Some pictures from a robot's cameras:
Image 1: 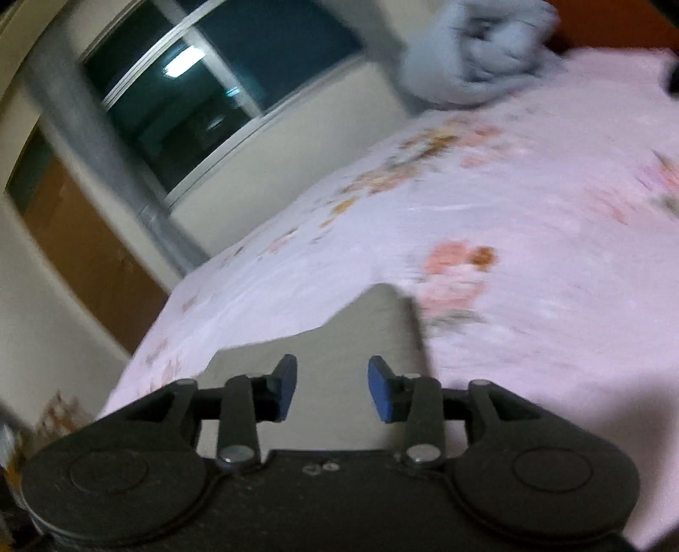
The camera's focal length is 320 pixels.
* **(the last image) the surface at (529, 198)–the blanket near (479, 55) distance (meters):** 0.609
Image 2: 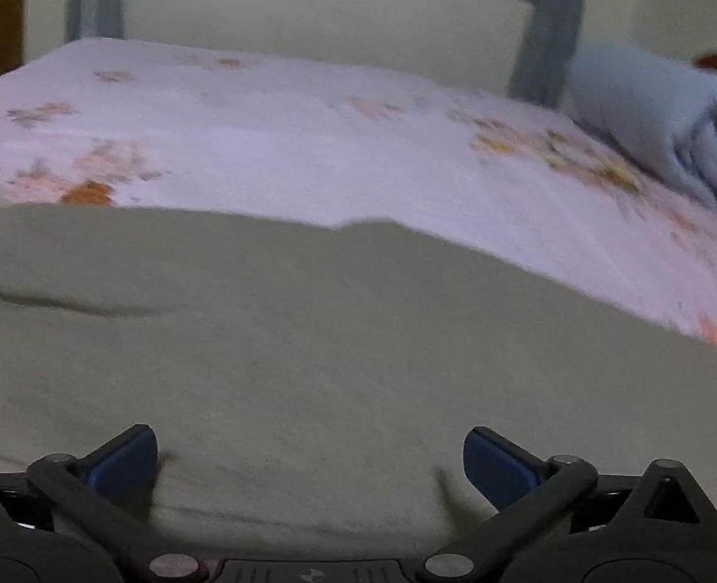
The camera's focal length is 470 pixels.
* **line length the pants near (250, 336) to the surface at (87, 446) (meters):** 0.100
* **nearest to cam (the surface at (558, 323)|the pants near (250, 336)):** pants near (250, 336)
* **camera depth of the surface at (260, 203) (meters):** 0.393
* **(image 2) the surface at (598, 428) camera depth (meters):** 0.236
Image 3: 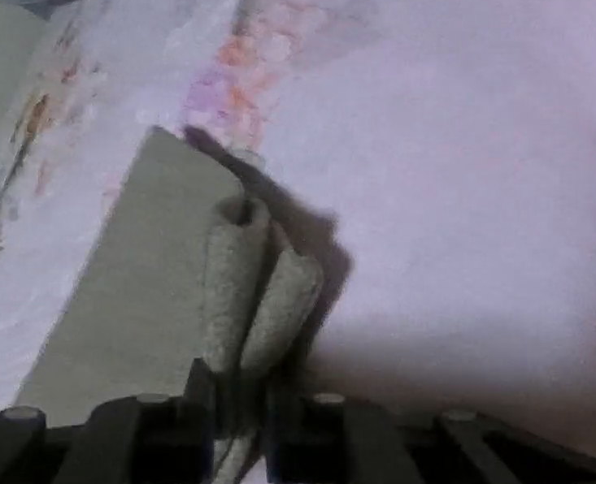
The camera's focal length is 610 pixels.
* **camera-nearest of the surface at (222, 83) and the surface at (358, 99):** surface at (358, 99)
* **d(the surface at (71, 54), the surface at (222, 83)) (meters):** 0.494
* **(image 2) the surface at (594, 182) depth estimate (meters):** 0.696
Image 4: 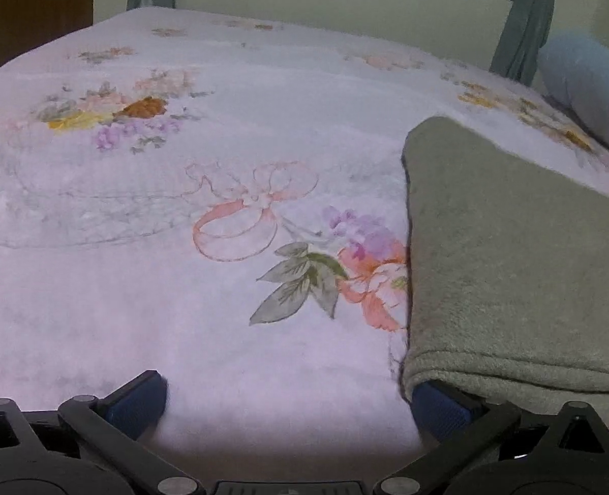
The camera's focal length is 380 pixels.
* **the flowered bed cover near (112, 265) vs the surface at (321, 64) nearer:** flowered bed cover near (112, 265)
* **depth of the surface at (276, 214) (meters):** 0.212
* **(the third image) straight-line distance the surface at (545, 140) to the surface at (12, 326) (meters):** 0.389
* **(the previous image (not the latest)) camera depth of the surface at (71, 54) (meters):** 0.654
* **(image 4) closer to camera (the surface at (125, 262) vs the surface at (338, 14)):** surface at (125, 262)
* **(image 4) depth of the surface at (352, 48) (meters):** 0.748
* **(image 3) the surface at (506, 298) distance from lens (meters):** 0.113
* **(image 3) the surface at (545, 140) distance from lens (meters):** 0.116
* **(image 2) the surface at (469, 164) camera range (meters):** 0.600
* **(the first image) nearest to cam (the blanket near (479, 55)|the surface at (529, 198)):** surface at (529, 198)
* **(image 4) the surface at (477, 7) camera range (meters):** 1.392
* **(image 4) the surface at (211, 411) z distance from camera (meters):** 0.117
